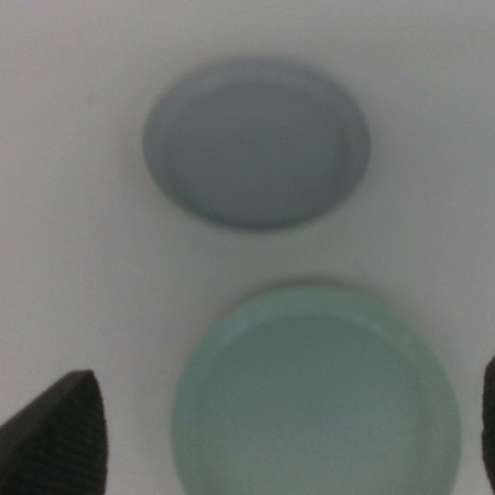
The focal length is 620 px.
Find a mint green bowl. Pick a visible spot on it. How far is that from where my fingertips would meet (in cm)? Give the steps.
Where the fingertips would meet: at (299, 410), depth ≈ 11.9 cm
Mint green bowl: at (316, 413), depth ≈ 42.1 cm
Ahead = object depth − fingertip depth = 42.1 − 11.9 = 30.2 cm
Right of the fingertips ≈ 2.2 cm
Down from the fingertips ≈ 8.1 cm
Distance = √(ahead² + right² + down²) = √(30.2² + 2.2² + 8.1²) = 31.3 cm
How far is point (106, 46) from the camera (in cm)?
57.6
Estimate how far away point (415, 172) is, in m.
0.523
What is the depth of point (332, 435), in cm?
41.4
